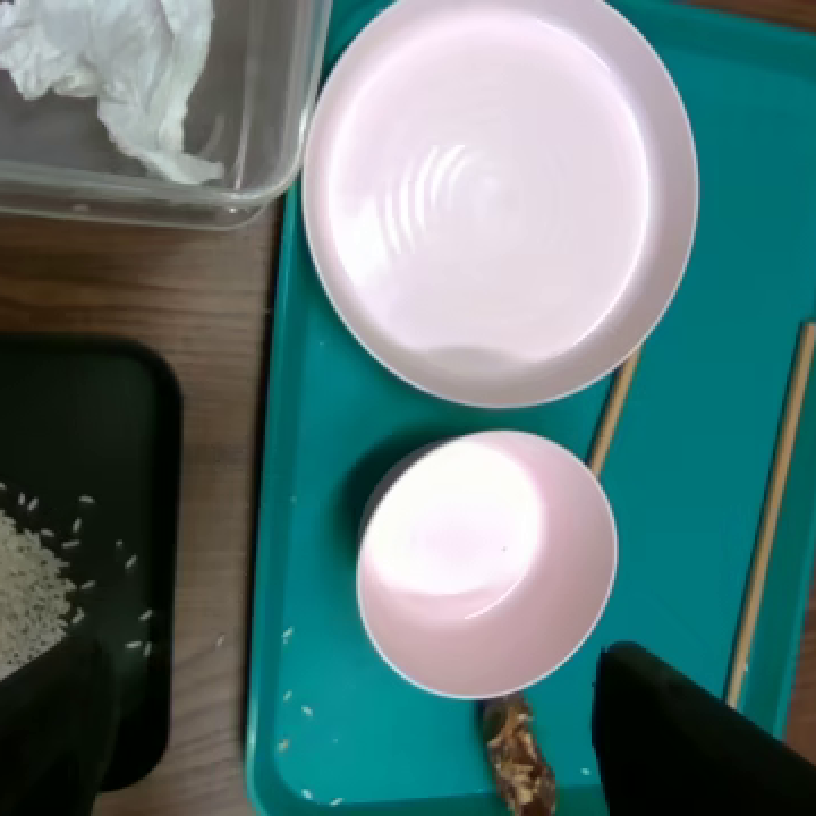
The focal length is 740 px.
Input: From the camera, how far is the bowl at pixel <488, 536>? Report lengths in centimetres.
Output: 35.9cm
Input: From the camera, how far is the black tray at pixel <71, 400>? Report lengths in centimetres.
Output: 31.0cm
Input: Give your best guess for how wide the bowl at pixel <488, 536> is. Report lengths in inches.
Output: 4.6in
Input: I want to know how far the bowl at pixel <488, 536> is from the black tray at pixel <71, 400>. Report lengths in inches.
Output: 7.9in
